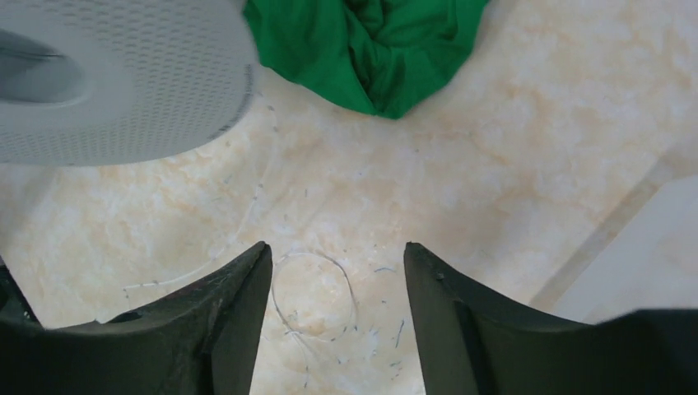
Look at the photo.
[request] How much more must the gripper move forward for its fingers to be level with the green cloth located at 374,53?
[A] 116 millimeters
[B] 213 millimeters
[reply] B
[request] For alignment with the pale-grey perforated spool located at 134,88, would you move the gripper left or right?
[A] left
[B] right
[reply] A
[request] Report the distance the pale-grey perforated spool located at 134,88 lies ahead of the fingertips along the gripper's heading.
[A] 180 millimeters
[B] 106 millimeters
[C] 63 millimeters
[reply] C
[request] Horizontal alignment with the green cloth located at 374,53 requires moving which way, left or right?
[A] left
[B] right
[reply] B
